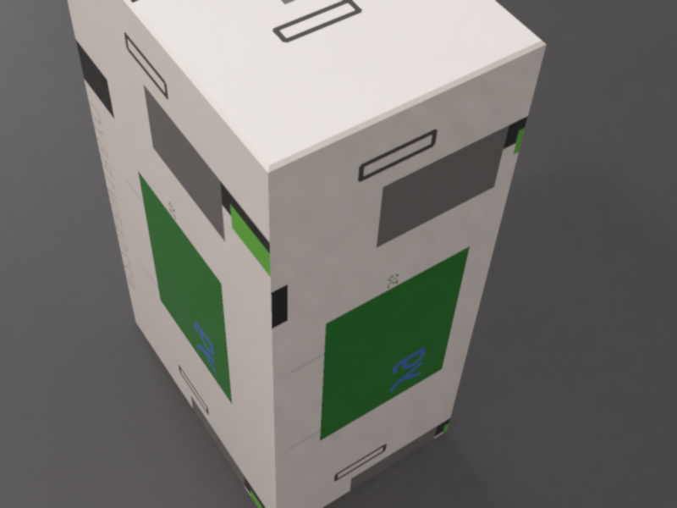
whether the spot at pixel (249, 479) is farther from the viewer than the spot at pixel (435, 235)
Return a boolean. true
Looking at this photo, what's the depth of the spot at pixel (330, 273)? about 215 millimeters
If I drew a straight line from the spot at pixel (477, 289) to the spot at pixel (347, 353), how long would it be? about 42 millimeters
